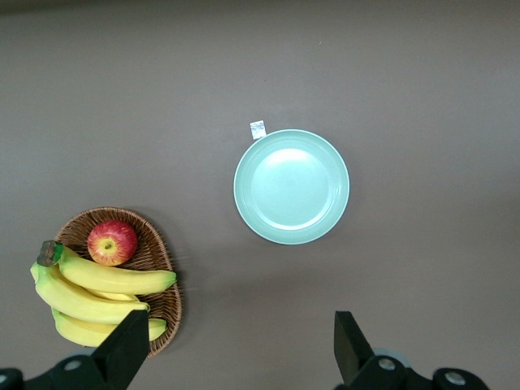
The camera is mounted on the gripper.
which way must the red apple travel sideways to end up centred in the photo?
Answer: Right
To place the pale mint-green plate @ (292, 186) at the red apple, which direction across the image would it travel, left or right?
Answer: Left
In the image, should the brown wicker basket @ (166, 267) move up or down to reach the tiny white tag?
Answer: Up
To reach the tiny white tag, which vertical direction in the picture must the red apple travel?
Answer: Up
